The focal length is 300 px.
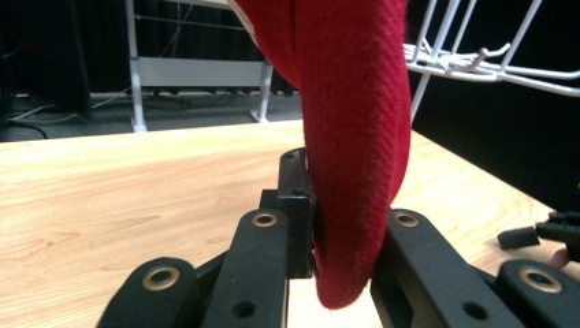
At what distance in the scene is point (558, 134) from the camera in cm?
89.9

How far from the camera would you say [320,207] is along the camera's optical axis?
0.077 meters

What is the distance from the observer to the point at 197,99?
2021 mm

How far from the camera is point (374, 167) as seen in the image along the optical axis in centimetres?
6.2

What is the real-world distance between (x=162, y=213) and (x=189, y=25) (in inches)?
62.35

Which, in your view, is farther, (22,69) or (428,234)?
(22,69)

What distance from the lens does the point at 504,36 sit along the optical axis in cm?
105.1

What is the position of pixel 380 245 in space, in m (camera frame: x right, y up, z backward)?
(0.022, -0.020, -0.072)

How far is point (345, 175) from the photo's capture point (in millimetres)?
66

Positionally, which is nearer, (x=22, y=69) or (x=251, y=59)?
(x=22, y=69)

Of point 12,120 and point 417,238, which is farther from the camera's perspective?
point 12,120

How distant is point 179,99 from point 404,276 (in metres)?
2.098

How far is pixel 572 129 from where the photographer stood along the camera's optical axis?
869 millimetres

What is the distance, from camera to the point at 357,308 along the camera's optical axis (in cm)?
26.3

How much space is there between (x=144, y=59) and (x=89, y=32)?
428mm

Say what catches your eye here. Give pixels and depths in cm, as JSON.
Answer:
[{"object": "red cap", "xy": [356, 137], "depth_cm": 6.1}]

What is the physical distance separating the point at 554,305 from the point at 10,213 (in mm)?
383

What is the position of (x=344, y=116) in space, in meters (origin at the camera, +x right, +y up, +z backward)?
(0.011, 0.010, -0.061)
